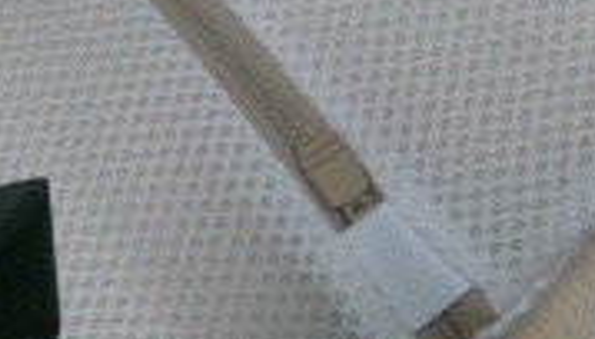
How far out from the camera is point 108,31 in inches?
6.55

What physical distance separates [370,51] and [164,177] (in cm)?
5.3

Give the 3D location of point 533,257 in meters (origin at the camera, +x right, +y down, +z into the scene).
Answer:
(0.048, 0.018, 0.149)

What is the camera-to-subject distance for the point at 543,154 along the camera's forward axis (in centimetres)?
15.3

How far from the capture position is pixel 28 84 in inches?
6.54

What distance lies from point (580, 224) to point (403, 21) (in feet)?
0.18

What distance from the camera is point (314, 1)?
0.533 feet

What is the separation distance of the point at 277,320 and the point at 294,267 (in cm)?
1.2

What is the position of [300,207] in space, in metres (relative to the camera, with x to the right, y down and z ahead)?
(0.001, 0.008, 0.154)

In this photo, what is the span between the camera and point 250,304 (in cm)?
15.2

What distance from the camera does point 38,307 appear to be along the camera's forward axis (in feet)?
0.30

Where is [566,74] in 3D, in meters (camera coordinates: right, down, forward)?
(0.057, -0.020, 0.155)

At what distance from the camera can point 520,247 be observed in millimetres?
149

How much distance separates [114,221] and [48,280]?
63 mm

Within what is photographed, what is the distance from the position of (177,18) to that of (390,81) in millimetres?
51

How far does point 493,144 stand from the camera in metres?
0.15

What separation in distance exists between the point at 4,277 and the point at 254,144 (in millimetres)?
83

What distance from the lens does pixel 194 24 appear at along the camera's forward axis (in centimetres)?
16.4
